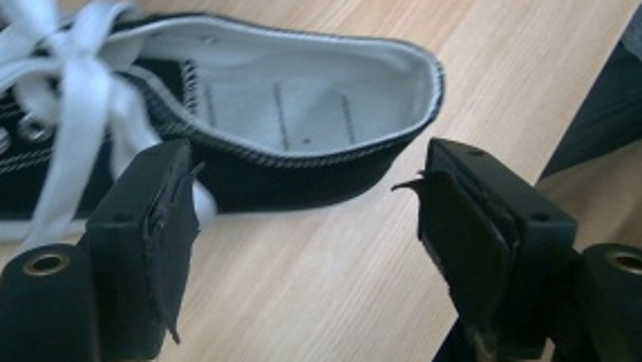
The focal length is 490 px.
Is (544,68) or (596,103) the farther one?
(596,103)

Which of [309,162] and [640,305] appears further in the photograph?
[309,162]

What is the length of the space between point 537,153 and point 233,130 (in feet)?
0.54

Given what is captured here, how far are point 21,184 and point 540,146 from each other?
0.25 m

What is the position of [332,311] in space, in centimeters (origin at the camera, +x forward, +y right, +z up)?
(22.4, 0.5, -6.0)

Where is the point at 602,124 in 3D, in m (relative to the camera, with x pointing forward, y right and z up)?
(0.356, 0.194, 0.040)

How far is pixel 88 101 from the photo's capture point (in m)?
0.12

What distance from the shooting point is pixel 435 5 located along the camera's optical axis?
0.848 feet

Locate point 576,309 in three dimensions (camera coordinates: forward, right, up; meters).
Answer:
(0.077, 0.039, -0.020)

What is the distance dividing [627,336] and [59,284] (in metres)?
0.07

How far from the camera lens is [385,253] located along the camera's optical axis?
0.771 feet

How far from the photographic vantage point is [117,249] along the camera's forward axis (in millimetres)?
74

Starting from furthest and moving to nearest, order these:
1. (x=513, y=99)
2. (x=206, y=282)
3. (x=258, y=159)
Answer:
1. (x=513, y=99)
2. (x=206, y=282)
3. (x=258, y=159)

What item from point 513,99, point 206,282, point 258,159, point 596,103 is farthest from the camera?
point 596,103

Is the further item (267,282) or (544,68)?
(544,68)

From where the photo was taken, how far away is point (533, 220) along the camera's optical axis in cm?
8.0

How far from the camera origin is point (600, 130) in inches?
13.99

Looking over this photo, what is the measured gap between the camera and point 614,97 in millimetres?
361

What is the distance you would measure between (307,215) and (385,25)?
0.342 feet

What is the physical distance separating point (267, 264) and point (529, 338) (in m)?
0.14

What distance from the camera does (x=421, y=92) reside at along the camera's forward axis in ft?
0.55

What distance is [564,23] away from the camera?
11.14 inches
